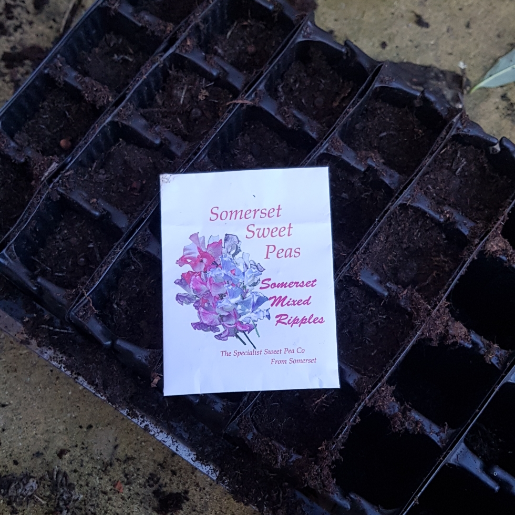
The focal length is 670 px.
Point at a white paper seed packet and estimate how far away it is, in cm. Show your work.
Pixel: (247, 281)
Opposite edges: (246, 171), (249, 390)
Apparent size = √((249 − 246)² + (390 − 171)²) = 219 px
Actual size ≈ 11.3 cm
Distance = focal length × actual size ÷ apparent size = 670 × 11.3 ÷ 219 = 34.6 cm
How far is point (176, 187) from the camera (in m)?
0.347
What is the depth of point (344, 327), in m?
0.351
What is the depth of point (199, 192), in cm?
34.8
